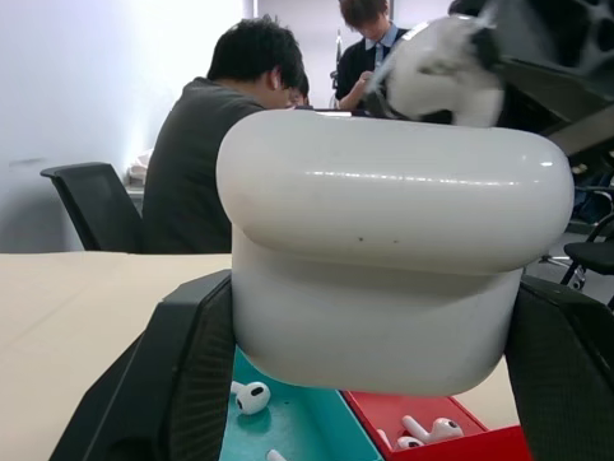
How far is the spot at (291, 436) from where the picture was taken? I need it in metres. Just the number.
0.276

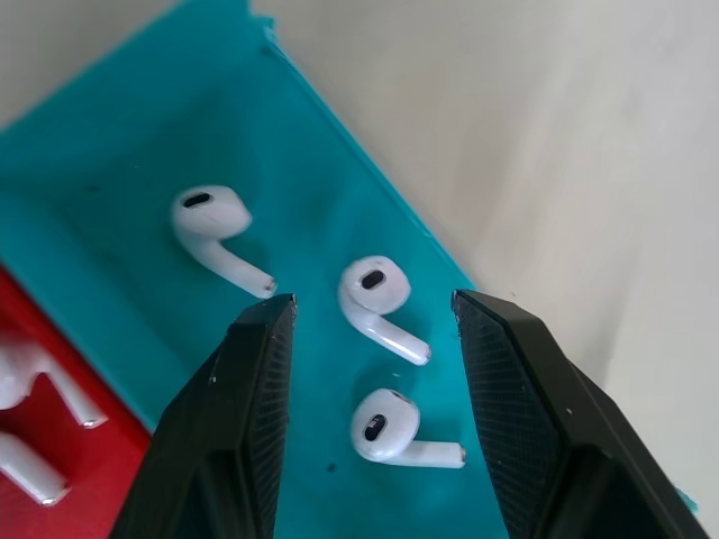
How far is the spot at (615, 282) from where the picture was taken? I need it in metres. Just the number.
0.137

